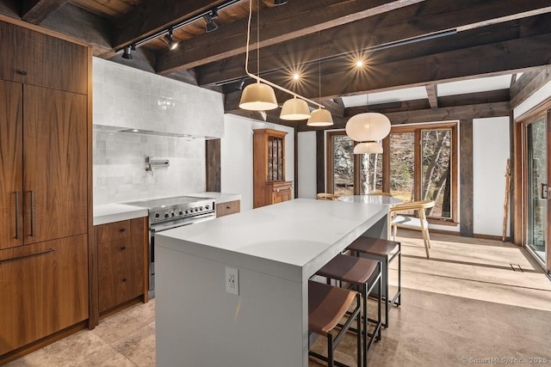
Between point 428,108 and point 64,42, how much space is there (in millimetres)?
5655

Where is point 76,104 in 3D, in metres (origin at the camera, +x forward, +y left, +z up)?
(2.33, 1.60, 0.64)

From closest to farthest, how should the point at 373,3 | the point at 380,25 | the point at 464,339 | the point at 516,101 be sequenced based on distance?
the point at 373,3
the point at 464,339
the point at 380,25
the point at 516,101

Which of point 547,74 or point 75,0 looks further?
point 547,74

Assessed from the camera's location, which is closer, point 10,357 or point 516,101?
point 10,357

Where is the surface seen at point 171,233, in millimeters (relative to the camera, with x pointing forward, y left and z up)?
(1674, 597, -287)

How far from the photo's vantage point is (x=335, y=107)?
5.94 meters

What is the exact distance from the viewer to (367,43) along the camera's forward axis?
2787mm

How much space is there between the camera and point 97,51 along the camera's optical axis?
270 centimetres

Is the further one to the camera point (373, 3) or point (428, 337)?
point (428, 337)

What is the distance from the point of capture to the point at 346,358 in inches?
81.1

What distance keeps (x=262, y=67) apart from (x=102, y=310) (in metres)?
3.00

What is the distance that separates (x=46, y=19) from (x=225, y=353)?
2752mm

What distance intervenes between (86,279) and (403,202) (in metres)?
3.93

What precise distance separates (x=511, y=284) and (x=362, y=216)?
243cm

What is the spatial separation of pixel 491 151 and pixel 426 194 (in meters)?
1.31

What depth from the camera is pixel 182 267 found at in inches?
61.1

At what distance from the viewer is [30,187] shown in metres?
2.08

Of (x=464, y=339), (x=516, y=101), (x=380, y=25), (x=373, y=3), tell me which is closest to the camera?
(x=373, y=3)

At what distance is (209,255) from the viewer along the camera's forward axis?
142cm

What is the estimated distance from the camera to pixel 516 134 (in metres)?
4.77

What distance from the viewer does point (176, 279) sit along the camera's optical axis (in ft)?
5.18

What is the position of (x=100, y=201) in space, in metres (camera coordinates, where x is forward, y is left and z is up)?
(3.20, 1.92, -0.20)
